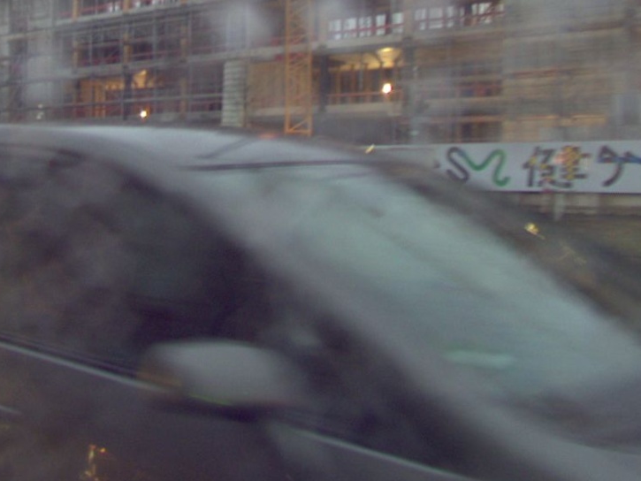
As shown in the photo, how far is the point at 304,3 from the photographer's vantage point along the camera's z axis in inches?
2147

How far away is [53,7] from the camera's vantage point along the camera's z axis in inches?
2539

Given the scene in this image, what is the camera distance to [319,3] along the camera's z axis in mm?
51994

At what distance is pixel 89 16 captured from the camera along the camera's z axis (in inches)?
2450

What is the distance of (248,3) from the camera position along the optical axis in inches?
2161

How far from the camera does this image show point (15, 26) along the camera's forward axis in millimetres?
67246

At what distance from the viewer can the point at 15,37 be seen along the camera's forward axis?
219ft

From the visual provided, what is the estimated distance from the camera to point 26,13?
2587 inches
